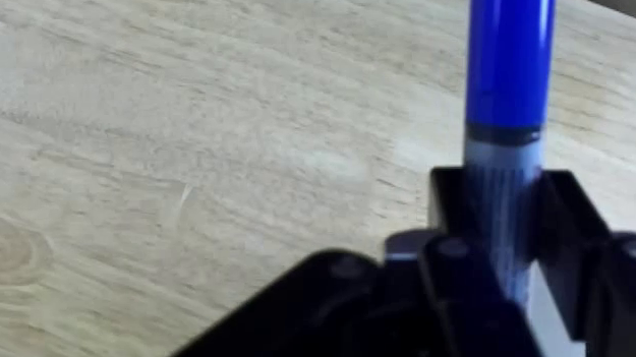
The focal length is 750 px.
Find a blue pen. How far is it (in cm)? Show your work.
Location: (511, 12)
Opposite edges: (465, 123), (543, 127)
Size in the image = sqrt((543 - 465)^2 + (127 - 123)^2) = 78 px
Real size: about 1.7 cm
Depth = focal length * real size / size in the image = 750 * 1.7 / 78 = 16.3 cm
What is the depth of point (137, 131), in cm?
41.9
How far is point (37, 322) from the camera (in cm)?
39.3
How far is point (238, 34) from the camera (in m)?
0.44
